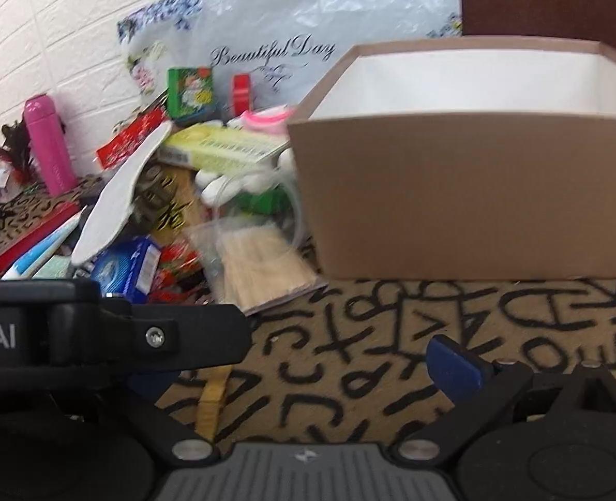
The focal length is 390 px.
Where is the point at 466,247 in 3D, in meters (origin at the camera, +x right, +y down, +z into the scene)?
(0.097, -0.002, 0.223)

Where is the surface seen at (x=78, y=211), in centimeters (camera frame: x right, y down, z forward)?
(-28.5, -4.7, 41.8)

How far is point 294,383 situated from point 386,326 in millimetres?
63

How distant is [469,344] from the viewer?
198 mm

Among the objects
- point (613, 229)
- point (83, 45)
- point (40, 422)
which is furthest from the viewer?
point (83, 45)

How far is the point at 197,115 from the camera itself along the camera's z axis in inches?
17.25

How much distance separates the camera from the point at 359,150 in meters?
0.202

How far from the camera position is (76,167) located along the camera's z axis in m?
0.660

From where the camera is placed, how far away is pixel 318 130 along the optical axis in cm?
20.1

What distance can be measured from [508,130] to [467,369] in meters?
0.126

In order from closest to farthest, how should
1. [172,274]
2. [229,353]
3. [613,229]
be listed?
1. [229,353]
2. [613,229]
3. [172,274]

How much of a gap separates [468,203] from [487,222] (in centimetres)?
1.8

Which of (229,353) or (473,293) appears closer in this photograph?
(229,353)

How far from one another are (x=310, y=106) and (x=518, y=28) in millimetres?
302

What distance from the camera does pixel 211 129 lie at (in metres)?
0.369

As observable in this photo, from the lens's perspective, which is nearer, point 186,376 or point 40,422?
point 40,422

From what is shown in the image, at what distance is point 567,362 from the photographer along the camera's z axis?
170mm

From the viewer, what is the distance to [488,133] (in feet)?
0.566

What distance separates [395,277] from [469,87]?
273 millimetres

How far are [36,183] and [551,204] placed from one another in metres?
0.866

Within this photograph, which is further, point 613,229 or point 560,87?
point 560,87

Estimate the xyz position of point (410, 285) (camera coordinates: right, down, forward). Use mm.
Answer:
(68, 23, 248)

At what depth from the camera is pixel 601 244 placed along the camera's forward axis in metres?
0.191
